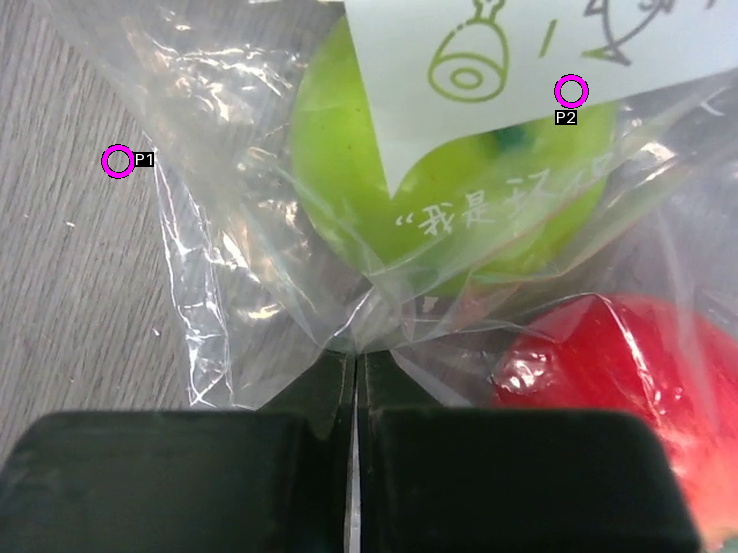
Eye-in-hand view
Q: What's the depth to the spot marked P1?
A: 14 centimeters.
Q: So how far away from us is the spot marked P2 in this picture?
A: 8 centimeters.
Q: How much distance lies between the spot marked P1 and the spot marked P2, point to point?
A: 13 centimeters.
